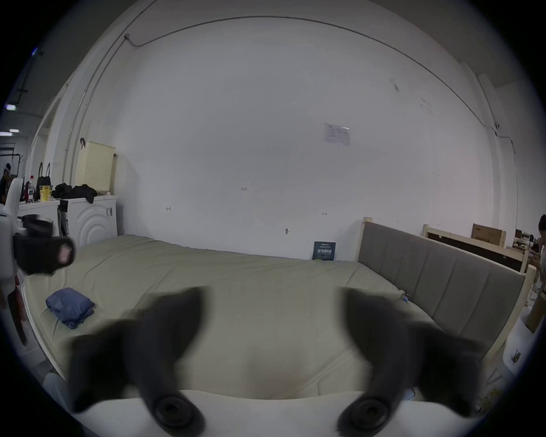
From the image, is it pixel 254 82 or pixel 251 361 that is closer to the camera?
pixel 251 361

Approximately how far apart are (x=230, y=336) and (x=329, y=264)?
80.9 cm

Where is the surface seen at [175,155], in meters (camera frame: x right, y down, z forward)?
(-0.812, -0.525, 1.134)

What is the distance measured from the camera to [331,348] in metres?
0.361

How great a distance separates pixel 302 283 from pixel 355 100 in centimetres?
149.7

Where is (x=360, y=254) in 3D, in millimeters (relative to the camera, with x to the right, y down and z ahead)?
(654, 272, 1098)

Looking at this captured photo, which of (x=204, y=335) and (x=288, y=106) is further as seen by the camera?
(x=288, y=106)

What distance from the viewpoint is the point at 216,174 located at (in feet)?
3.793

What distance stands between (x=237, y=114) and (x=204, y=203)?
751 mm

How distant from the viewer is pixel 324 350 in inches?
14.04

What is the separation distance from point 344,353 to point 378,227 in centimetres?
82.1

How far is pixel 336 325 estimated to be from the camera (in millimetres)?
459

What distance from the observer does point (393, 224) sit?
3.933 feet

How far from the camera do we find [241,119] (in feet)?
3.618

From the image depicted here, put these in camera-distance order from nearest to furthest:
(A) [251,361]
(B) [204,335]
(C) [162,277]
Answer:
1. (A) [251,361]
2. (B) [204,335]
3. (C) [162,277]

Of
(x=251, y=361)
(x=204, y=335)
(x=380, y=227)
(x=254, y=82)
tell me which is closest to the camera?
(x=251, y=361)

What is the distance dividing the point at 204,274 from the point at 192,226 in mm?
579

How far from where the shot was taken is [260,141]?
1.127m

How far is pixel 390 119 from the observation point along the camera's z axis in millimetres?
1075

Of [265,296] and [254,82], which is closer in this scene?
[265,296]

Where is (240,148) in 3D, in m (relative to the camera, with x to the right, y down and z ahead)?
(-0.245, -0.525, 1.133)

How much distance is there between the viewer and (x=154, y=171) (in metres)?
1.147

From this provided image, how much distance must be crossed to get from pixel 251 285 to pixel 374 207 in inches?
44.06
